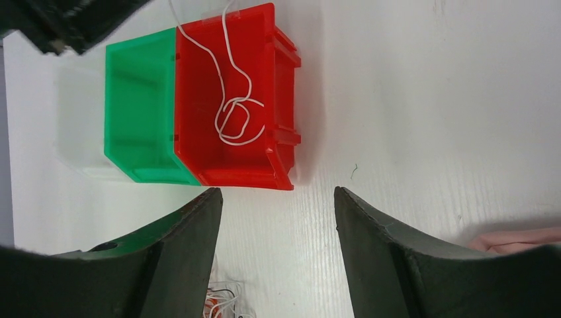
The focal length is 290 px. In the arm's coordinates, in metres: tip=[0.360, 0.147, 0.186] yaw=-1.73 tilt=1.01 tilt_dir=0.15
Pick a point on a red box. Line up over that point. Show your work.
Red box: pixel (254, 165)
Spot straight below the gripper: (349, 182)
Error right in the image ≈ -0.106 m
Error up in the image ≈ 0.019 m
Image right, in the arm's axes = (cos(yaw), sin(yaw)) = (cos(-1.73), sin(-1.73)) = (-0.159, -0.987)
Image up, in the arm's axes = (-sin(yaw), cos(yaw)) = (0.987, -0.159)
Move = error right × image right + error up × image up = -0.106 × (-0.159, -0.987) + 0.019 × (0.987, -0.159) = (0.036, 0.102) m
Goal = tip + move = (0.360, 0.147) + (0.036, 0.102) = (0.396, 0.249) m
Distance to move = √(0.036² + 0.102²) = 0.108 m
Lined up before moving (within 0.02 m)? 0.108 ≥ 0.02, so no
